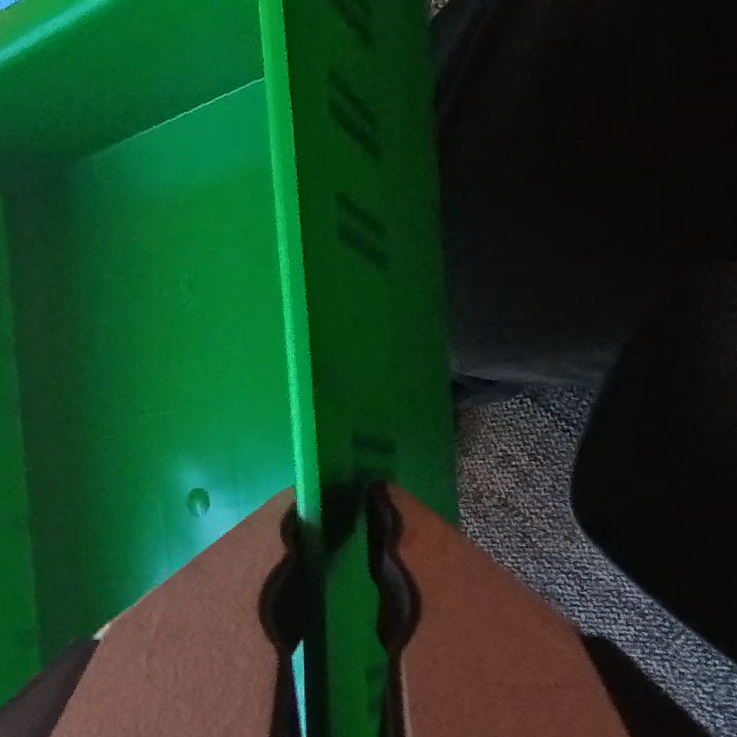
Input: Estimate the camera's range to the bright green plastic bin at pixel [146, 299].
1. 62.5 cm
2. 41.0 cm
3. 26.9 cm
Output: 3. 26.9 cm
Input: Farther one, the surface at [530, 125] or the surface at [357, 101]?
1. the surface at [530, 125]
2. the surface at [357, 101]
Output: 1. the surface at [530, 125]
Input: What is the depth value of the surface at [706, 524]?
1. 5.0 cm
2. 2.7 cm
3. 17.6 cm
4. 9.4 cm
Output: 3. 17.6 cm
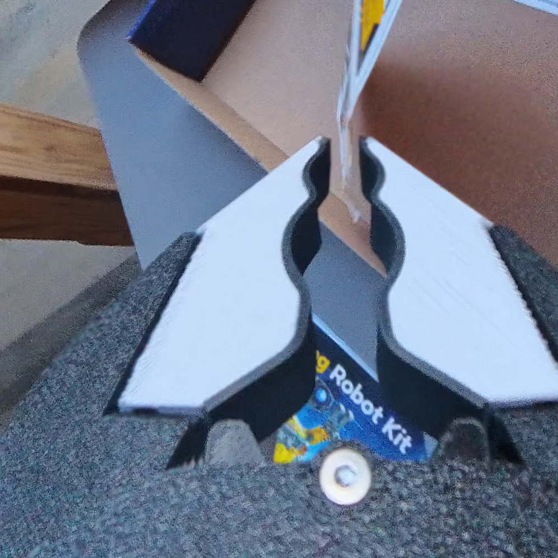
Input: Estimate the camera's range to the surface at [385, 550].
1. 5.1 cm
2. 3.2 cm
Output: 1. 5.1 cm
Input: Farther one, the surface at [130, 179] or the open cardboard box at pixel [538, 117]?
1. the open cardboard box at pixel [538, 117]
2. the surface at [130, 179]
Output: 2. the surface at [130, 179]
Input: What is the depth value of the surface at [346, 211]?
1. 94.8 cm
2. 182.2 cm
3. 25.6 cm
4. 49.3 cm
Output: 3. 25.6 cm
